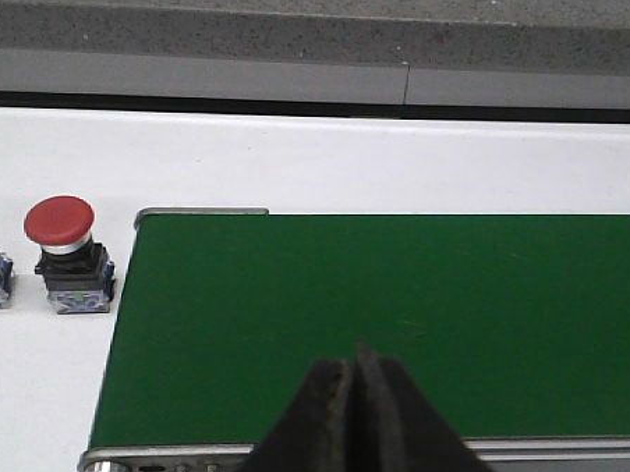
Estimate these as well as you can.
teleop here, will the red button fit between the pads at 7 cm open? Reply YES or NO. -> YES
